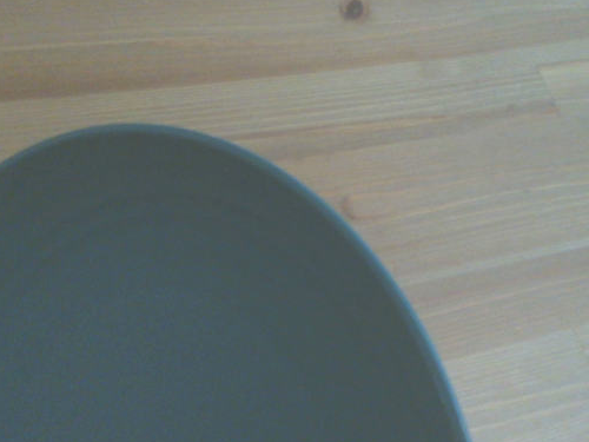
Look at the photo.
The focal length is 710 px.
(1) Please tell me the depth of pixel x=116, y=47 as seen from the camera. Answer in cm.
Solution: 42.9
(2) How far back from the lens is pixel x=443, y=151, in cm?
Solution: 45.4
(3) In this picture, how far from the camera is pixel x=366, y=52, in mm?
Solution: 476
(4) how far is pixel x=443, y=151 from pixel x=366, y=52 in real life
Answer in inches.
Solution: 3.4
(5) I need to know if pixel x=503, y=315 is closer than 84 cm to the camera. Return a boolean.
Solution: true
